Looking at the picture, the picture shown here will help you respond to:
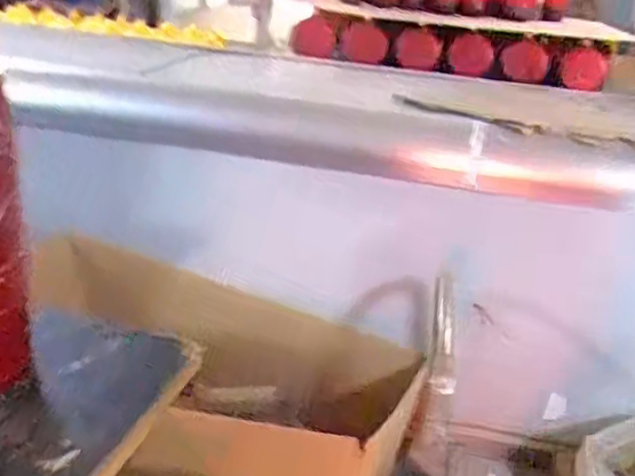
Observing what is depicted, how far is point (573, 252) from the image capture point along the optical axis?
33.98 inches

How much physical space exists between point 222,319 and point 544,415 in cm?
47.5

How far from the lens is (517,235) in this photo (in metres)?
0.870

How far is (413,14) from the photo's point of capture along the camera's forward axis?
6.968ft

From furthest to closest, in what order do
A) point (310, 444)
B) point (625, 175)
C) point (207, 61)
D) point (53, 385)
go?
1. point (207, 61)
2. point (625, 175)
3. point (310, 444)
4. point (53, 385)

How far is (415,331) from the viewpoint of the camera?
3.082 feet

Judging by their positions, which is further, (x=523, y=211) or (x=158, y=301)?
(x=158, y=301)

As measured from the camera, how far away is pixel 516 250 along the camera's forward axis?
0.883 metres

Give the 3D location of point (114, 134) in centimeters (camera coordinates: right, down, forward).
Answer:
(-28.7, -14.8, 99.9)

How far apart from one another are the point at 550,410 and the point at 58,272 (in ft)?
2.371

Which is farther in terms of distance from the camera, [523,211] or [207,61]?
[207,61]

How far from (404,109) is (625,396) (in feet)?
1.618

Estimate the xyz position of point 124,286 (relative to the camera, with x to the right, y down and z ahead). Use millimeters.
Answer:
(-275, 69, 1007)

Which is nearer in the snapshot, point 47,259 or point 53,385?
point 53,385

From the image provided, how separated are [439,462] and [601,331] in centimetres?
28.1

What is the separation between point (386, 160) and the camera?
35.17 inches

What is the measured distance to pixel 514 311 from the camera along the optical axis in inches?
36.86

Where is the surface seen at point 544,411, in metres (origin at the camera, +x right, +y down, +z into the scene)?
(0.318, 0.243, 0.949)

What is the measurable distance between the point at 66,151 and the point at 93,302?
0.732 ft

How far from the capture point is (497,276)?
91.1cm

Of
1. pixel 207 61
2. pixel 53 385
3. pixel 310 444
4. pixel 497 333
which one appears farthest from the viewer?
pixel 207 61

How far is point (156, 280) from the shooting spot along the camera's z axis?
99.3 centimetres

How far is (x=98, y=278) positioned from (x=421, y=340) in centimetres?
46.6
